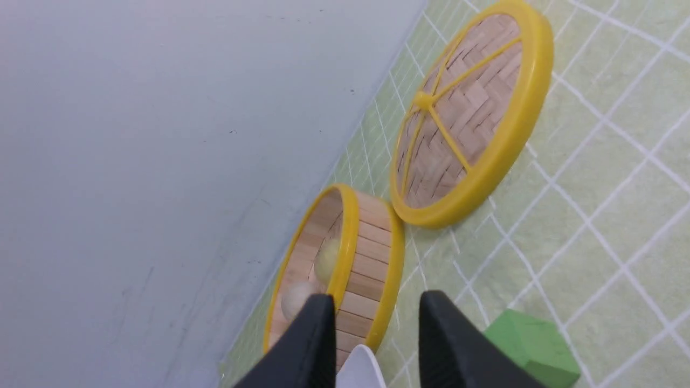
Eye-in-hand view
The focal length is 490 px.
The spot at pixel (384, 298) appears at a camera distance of 47.8 cm.
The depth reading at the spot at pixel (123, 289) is 103.0 cm.
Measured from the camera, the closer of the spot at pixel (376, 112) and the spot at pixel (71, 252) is the spot at pixel (376, 112).
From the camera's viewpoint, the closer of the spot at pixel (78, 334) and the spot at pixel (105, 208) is the spot at pixel (105, 208).
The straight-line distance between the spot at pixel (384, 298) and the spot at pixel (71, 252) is 76.1 cm.
